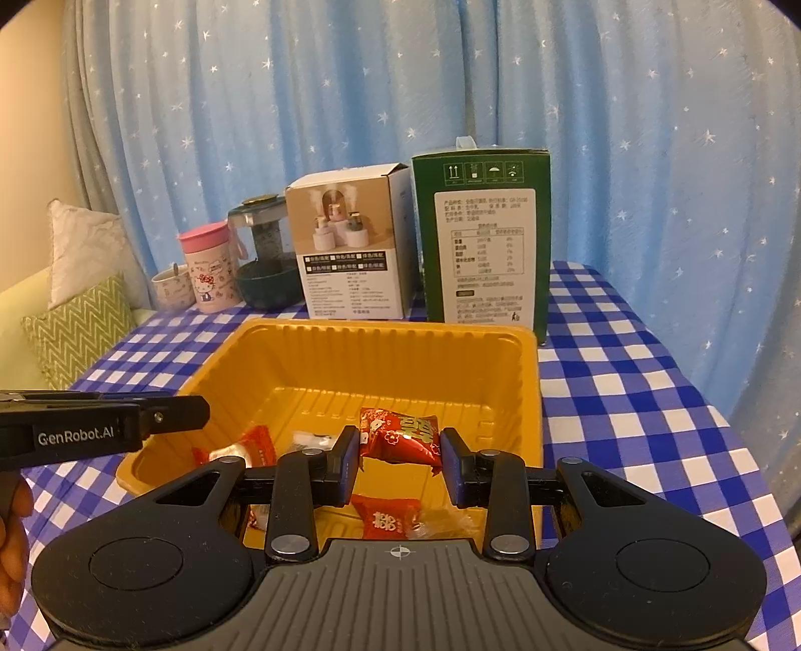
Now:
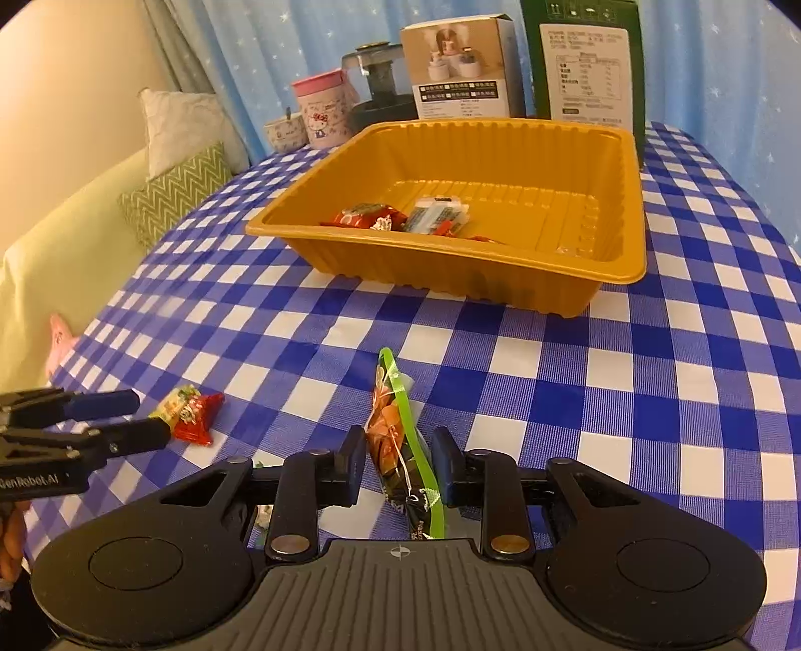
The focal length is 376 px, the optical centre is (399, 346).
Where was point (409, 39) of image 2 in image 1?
[294, 202]
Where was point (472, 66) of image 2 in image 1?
[359, 235]
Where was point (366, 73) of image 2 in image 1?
[252, 233]
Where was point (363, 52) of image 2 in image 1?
[249, 209]
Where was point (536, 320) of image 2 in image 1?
hidden
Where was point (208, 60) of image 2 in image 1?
[115, 178]
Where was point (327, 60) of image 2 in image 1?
[224, 198]
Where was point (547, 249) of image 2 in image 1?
[436, 492]
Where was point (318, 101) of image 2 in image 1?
[204, 261]
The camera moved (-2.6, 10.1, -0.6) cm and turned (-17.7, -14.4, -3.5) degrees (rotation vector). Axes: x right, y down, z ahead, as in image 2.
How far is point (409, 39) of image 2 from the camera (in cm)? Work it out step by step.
In image 1: (294, 202)
Lens distortion: too large to triangulate
Depth ≈ 37.5 cm
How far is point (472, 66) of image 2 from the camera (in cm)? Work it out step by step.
In image 1: (359, 235)
Lens distortion: too large to triangulate
Depth ≈ 37.4 cm
